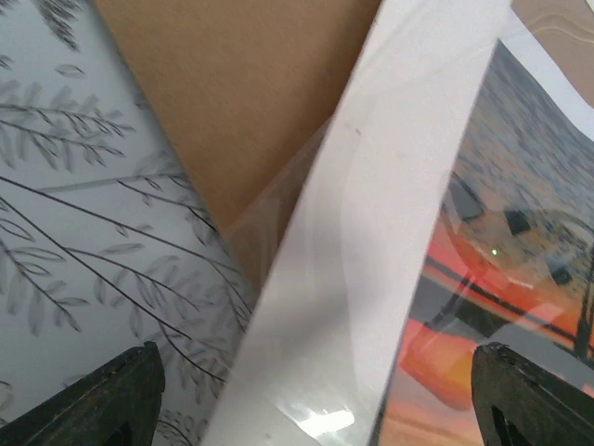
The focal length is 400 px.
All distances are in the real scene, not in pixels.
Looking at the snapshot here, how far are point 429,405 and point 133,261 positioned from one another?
10.9cm

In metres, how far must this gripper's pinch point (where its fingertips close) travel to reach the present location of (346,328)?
0.025

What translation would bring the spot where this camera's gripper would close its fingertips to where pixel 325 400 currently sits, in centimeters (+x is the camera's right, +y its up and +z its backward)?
(0.4, -1.7, -2.0)

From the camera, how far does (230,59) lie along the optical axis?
0.354 feet

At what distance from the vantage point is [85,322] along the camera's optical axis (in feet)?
0.306

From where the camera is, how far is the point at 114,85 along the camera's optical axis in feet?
0.318

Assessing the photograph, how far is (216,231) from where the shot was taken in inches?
4.26

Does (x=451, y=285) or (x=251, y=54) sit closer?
(x=251, y=54)

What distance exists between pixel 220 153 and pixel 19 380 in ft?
0.224

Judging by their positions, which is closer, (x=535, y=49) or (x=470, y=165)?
(x=470, y=165)

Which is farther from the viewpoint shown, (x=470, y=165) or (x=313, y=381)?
(x=470, y=165)

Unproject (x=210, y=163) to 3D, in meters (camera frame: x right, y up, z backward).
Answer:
(-0.023, 0.016, -0.106)

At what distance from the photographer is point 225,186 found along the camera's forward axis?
10.7 centimetres

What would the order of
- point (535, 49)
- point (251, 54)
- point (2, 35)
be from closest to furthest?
point (2, 35) → point (251, 54) → point (535, 49)

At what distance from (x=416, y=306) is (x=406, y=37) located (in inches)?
3.44

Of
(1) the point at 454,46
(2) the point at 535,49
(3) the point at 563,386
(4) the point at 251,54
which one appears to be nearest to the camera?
(3) the point at 563,386

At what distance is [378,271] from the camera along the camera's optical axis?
0.400ft

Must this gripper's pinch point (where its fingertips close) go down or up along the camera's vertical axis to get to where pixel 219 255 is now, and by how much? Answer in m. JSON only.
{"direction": "up", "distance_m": 0.025}

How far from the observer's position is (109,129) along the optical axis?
9.6 centimetres

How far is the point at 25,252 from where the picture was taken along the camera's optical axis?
88 millimetres

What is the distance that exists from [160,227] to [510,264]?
0.135m

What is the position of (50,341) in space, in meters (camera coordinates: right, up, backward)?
(-0.055, -0.026, -0.090)

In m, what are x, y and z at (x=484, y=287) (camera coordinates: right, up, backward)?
(0.072, -0.025, -0.151)

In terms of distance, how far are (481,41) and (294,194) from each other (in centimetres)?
9.6

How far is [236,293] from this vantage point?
111 mm

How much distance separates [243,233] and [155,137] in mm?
33

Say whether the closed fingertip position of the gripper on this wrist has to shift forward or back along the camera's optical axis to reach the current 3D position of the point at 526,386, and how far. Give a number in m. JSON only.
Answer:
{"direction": "back", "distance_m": 0.026}
